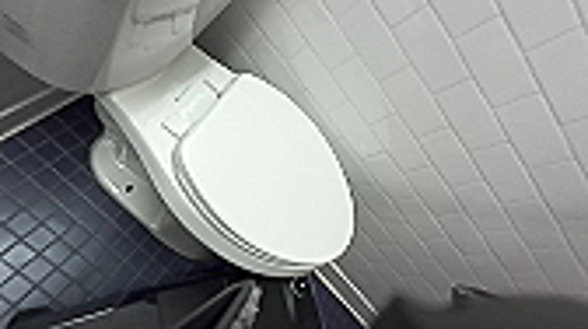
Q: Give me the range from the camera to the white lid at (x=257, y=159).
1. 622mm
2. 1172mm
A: 1.
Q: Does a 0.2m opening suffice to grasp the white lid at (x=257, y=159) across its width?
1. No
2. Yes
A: 1.
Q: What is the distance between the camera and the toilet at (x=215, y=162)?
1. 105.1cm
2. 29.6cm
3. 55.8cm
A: 3.
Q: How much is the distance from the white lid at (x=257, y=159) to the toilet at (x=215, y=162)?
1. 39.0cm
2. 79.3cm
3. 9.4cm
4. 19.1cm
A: 3.
